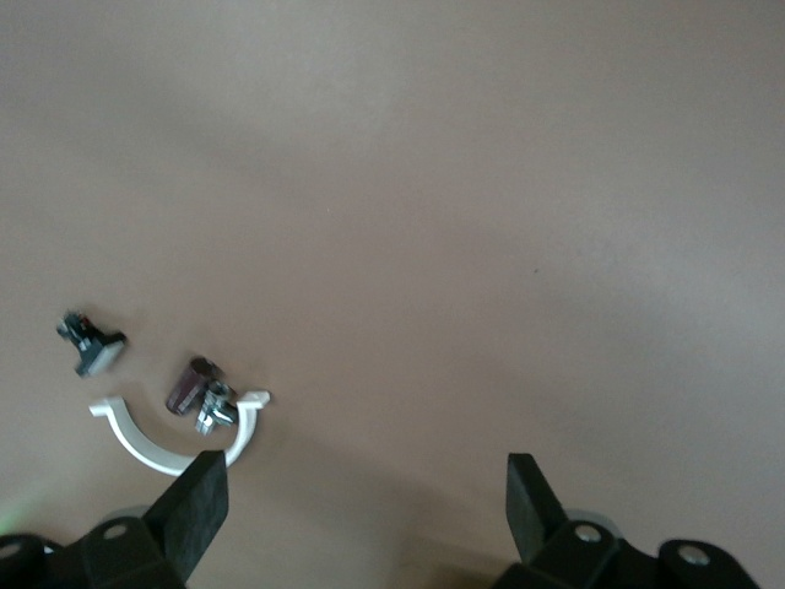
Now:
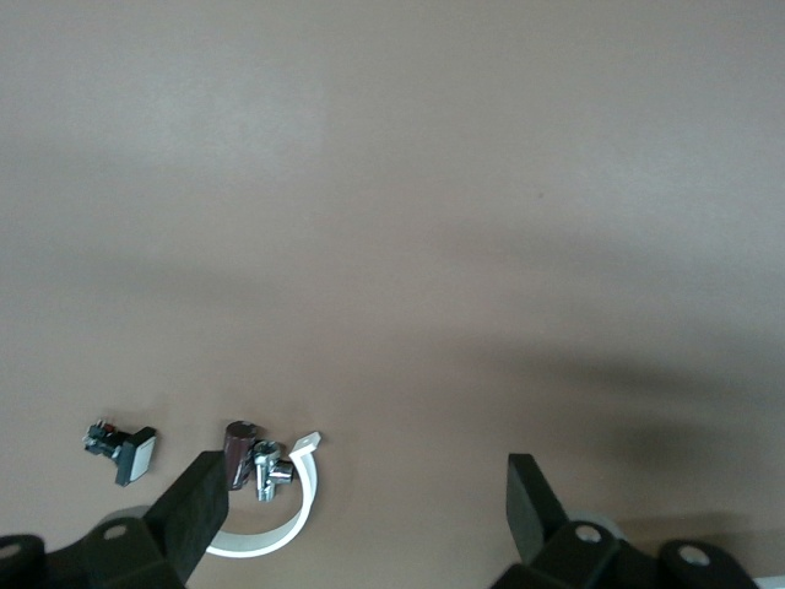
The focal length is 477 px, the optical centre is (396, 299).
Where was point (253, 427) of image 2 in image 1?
[213, 367]
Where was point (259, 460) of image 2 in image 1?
[208, 397]
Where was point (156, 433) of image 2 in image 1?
[125, 340]
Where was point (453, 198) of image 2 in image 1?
[461, 241]
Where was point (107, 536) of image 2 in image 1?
on the gripper
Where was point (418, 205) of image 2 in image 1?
[430, 236]
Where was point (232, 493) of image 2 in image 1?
[174, 415]
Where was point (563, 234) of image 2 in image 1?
[542, 308]
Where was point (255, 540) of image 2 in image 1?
[181, 461]
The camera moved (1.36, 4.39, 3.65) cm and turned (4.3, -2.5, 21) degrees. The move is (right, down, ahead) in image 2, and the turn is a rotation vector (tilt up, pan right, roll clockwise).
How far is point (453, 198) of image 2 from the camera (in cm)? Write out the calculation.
Match in image 1: (461, 241)
Lens distortion: small
Corrected for the turn = (461, 241) rotated by (-4.3, 2.5, -21) degrees = (463, 253)
Shift in y = 253 - 198 = 55 px
Pixels from centre = 253 - 299 = -46 px
Depth = (focal length × move down - pixels from centre × move ahead) / shift = (477 × 4.39 - (-46) × 3.65) / 55 = (2094.03 - (-167.9)) / 55 = 2261.93 / 55 = 41.1 cm
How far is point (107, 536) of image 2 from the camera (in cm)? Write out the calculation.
Match in image 1: it moves with the camera, so can't triangulate
Depth by eye ≈ 10.2 cm
